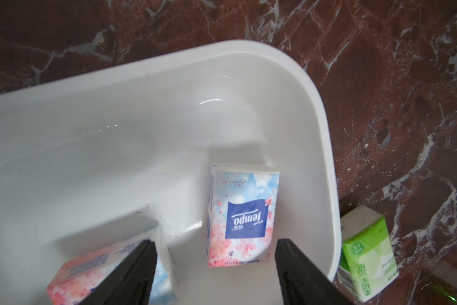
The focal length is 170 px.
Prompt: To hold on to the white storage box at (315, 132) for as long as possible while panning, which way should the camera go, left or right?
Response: right

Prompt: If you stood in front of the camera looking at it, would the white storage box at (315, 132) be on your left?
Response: yes

